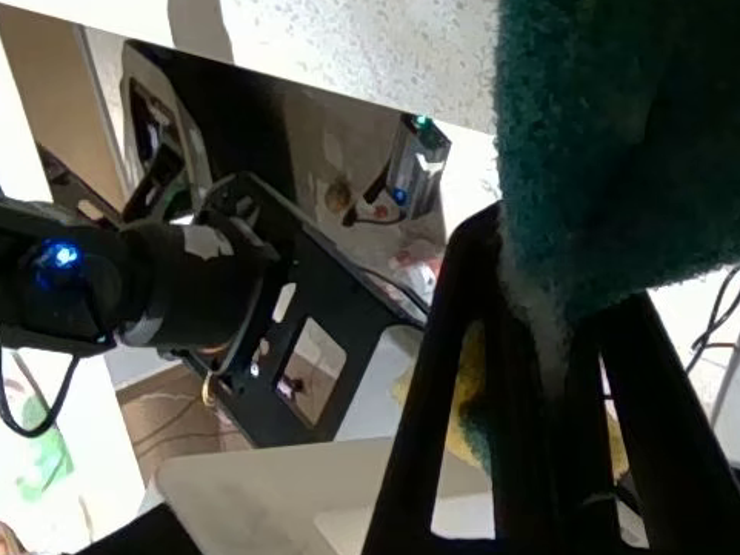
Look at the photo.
Q: How much is the distance from the spot at pixel x=466, y=91 to the spot at pixel x=77, y=252 in cm? Format: JSON
A: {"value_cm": 28.1}
Q: Assess if the spot at pixel x=77, y=252 is at a larger distance from the camera than the spot at pixel x=222, y=219. Format: JSON
A: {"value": false}
Q: How far do you reckon the spot at pixel x=325, y=346 is from the spot at pixel x=331, y=375 in cm? Format: JSON
A: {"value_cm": 2.0}
